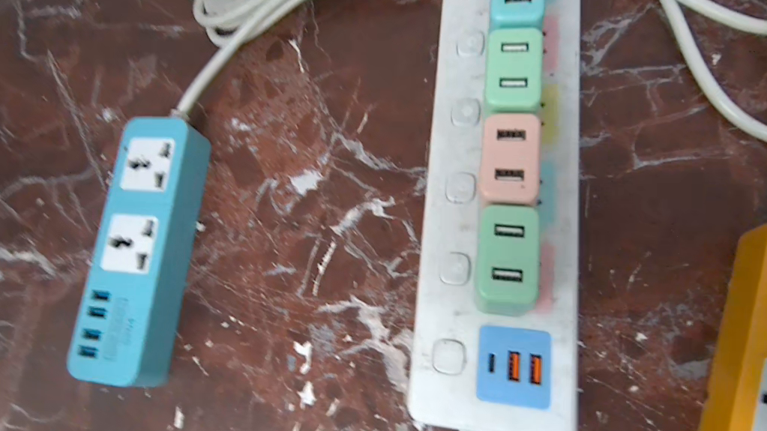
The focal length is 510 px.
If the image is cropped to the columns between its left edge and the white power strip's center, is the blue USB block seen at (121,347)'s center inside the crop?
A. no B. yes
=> B.
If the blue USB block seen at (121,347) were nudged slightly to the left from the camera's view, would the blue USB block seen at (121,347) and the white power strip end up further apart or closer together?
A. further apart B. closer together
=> A.
